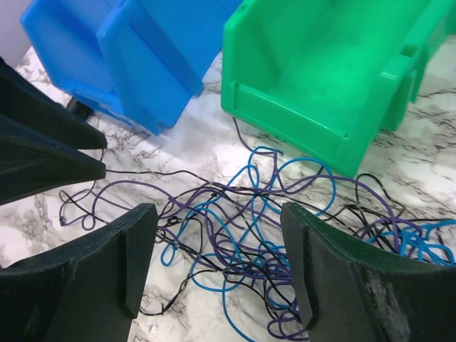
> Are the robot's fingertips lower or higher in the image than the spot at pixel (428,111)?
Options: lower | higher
lower
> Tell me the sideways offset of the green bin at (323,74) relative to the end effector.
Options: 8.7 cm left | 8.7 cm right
8.7 cm right
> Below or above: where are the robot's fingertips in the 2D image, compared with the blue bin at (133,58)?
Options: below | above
below
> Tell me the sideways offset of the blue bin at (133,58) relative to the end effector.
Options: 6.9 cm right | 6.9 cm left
6.9 cm left
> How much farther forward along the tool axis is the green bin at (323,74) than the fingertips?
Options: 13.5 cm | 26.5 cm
13.5 cm
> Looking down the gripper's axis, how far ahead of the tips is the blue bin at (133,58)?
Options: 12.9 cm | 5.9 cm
12.9 cm
